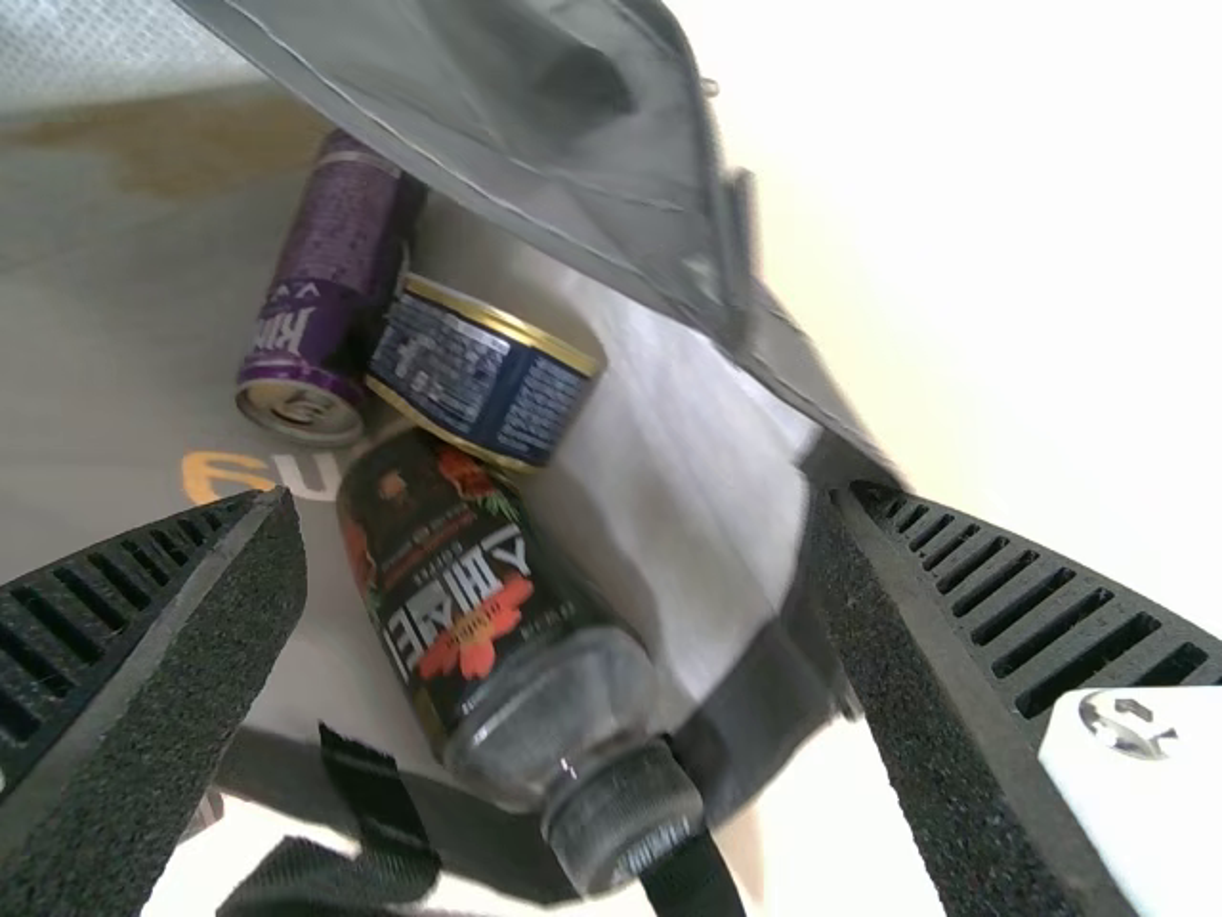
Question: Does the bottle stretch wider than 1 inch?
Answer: Yes.

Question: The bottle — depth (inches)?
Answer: 8.6 inches.

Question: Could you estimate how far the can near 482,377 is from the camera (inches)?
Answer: 10.0 inches.

